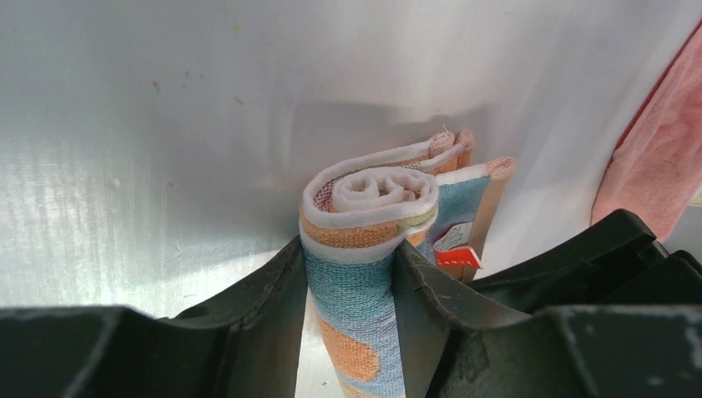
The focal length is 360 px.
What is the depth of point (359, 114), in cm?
13.6
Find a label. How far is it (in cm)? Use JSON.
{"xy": [454, 254], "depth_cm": 17.9}
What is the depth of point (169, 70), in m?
0.092
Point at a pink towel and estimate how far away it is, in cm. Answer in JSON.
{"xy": [651, 180], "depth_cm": 35.6}
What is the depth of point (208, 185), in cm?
11.5
